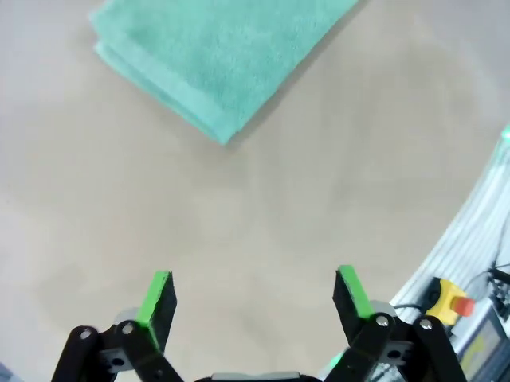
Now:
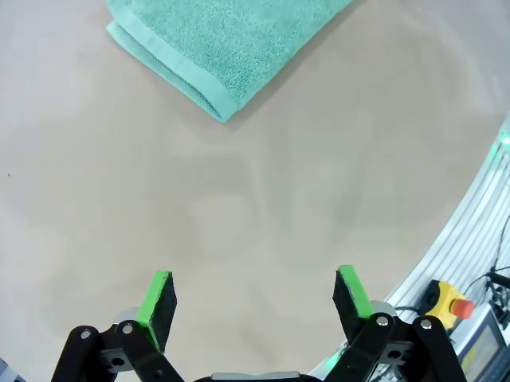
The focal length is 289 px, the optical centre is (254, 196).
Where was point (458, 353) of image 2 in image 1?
[459, 349]
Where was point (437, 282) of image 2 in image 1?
[439, 279]
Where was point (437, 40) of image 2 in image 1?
[441, 44]
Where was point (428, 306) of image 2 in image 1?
[429, 304]
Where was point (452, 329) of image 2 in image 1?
[453, 325]
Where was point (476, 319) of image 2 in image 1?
[477, 314]
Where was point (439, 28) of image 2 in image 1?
[442, 30]
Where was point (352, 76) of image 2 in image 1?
[354, 88]
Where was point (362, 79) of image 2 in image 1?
[363, 92]
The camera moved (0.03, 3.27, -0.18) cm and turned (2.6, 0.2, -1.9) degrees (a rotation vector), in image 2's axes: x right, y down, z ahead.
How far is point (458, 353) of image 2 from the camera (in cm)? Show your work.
In image 1: (459, 349)
Lens distortion: too large to triangulate
Estimated depth ≈ 47.3 cm
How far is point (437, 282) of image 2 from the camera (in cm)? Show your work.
In image 1: (439, 279)
Lens distortion: too large to triangulate
Estimated depth ≈ 48.1 cm
